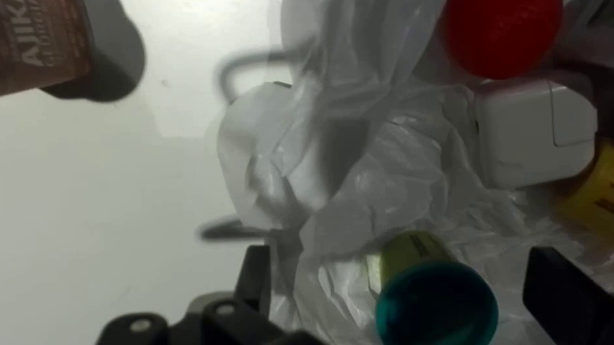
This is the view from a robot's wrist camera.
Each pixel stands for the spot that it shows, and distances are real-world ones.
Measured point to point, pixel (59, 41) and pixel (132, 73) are 4cm apart.
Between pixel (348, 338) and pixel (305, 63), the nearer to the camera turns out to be pixel (305, 63).
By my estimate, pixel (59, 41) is 19cm from the camera.
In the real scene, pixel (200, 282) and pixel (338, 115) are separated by 15cm, point to point.
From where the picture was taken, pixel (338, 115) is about 16cm away.
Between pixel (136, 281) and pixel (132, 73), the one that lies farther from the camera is pixel (136, 281).
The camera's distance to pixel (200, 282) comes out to 26cm.
